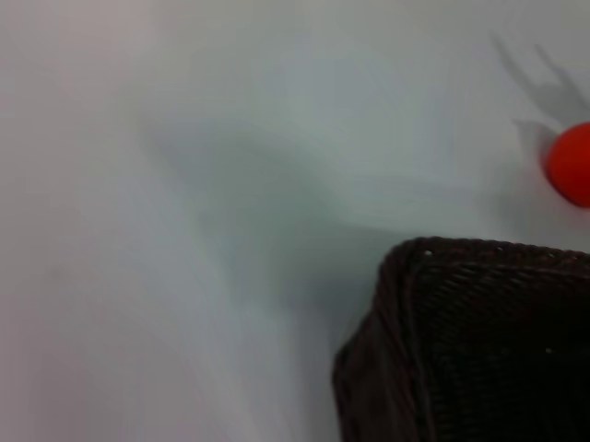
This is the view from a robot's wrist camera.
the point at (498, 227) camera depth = 42.2 centimetres
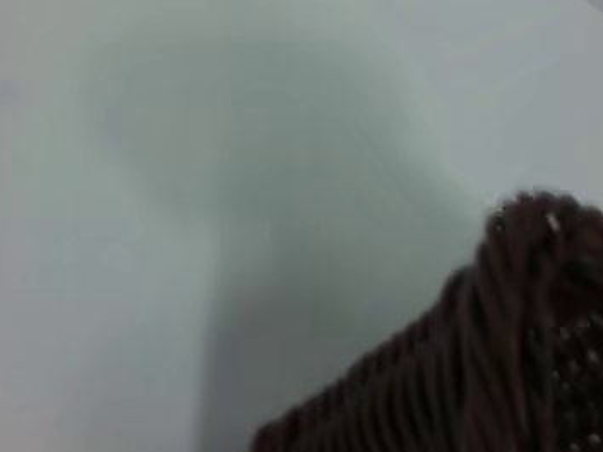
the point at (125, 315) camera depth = 25.0 centimetres
